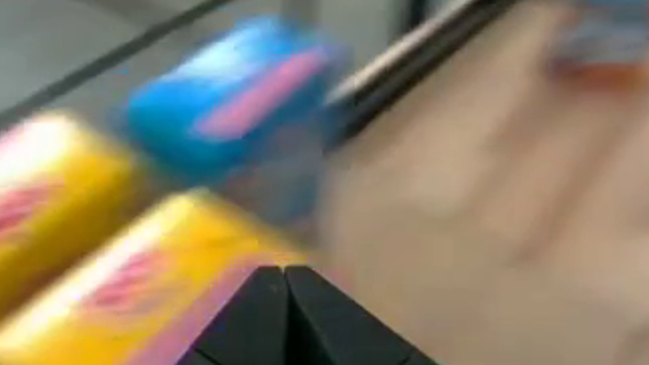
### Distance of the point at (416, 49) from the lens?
20.1 inches

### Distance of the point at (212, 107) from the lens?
8.0 inches

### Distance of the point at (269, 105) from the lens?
8.1 inches

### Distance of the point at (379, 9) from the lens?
89.2 inches

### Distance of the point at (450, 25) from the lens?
21.2 inches

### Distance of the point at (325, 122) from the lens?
9.6 inches

